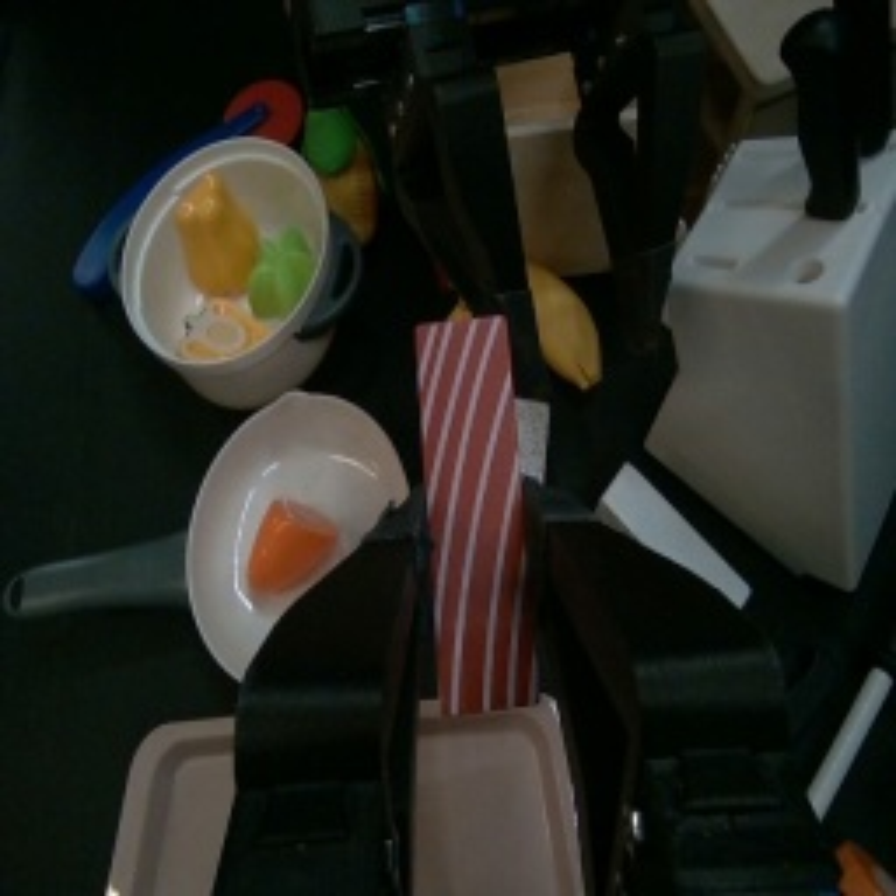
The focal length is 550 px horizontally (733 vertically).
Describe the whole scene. A black gripper reaches over a dark surface scattered with toy-like kitchen items. On the left are a pale pot and a pan with a grey handle, with a pinkish tray below them. A white knife block with black-handled items stands on the right.
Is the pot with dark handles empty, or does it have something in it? The pot has several colourful toy-like items in it.
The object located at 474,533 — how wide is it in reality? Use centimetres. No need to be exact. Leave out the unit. 2
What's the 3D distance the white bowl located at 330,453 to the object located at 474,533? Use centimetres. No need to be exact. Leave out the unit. 19
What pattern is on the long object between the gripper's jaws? White stripes on red
